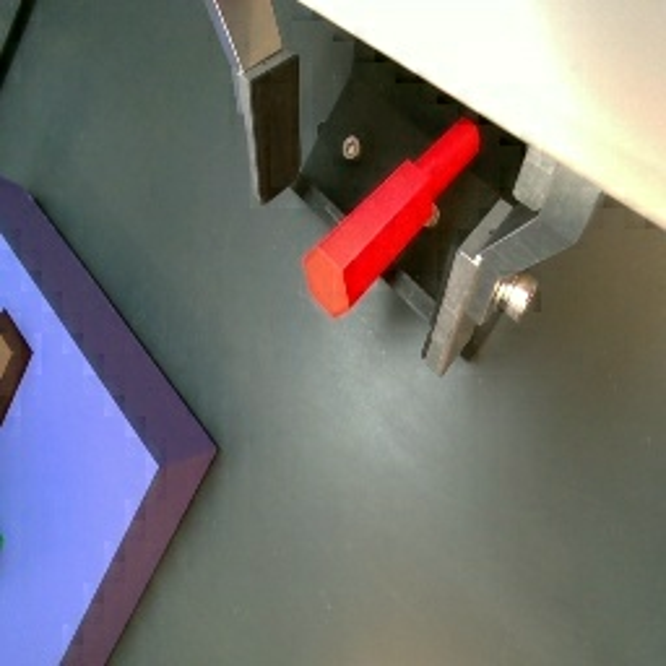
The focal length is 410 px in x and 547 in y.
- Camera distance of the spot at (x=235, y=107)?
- About 10.1 inches
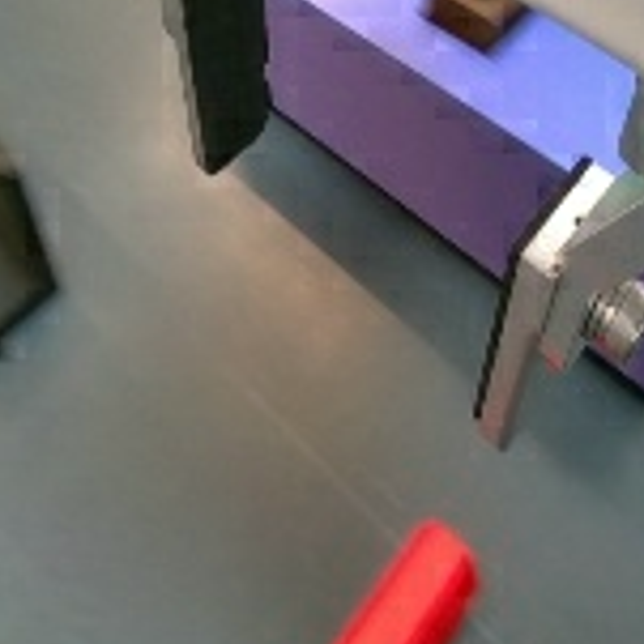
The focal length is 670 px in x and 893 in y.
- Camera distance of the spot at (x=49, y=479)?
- About 9.0 inches
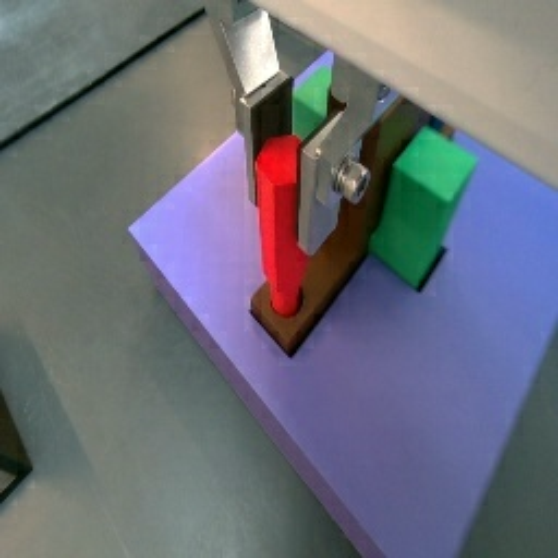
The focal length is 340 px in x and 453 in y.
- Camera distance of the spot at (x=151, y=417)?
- About 9.1 inches
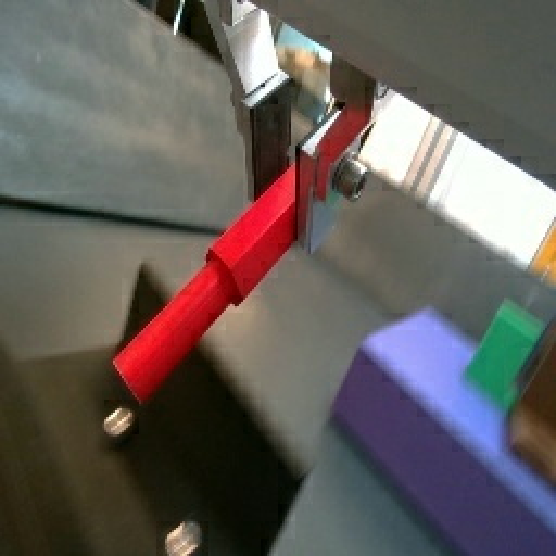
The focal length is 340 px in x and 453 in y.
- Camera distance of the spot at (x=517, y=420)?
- About 9.4 inches
